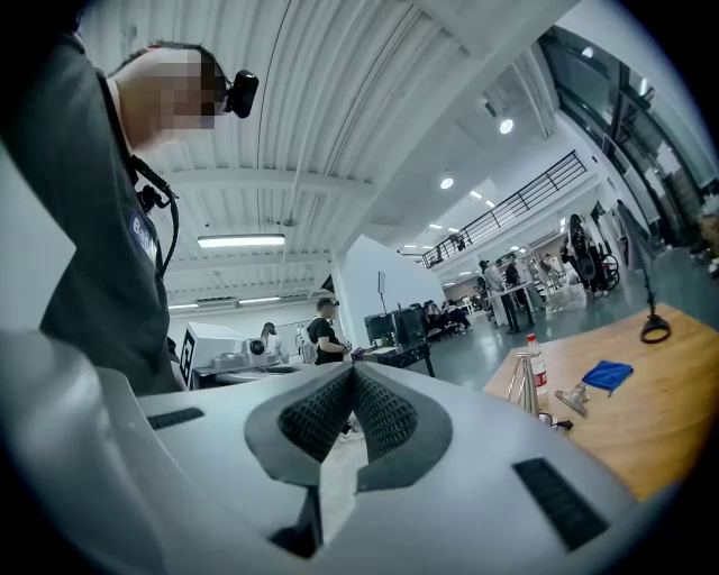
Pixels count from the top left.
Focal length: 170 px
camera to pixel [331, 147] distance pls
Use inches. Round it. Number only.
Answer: 56
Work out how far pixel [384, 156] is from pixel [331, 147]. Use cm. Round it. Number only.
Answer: 62
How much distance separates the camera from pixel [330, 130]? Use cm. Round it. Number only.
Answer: 124
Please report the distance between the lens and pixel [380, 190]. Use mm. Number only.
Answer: 1904
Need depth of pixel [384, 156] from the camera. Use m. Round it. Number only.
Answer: 1.66
